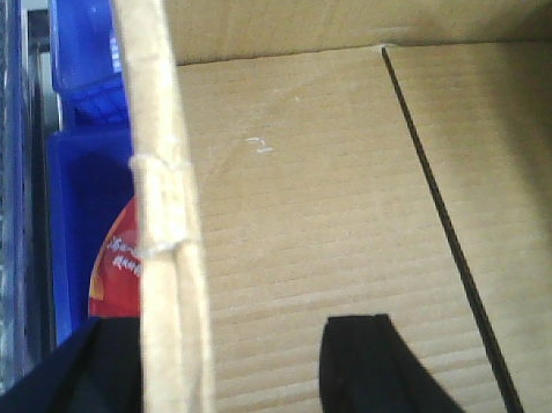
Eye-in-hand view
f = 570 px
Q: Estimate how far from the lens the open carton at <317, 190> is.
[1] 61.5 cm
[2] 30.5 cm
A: 2
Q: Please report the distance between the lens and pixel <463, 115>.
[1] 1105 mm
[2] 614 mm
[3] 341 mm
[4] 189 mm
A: 3
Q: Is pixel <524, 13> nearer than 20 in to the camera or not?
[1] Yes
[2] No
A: 1
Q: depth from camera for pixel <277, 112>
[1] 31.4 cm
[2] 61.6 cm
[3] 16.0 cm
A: 1
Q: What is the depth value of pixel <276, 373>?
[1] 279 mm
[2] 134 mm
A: 1
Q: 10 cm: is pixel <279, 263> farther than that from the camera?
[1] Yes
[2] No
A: 1
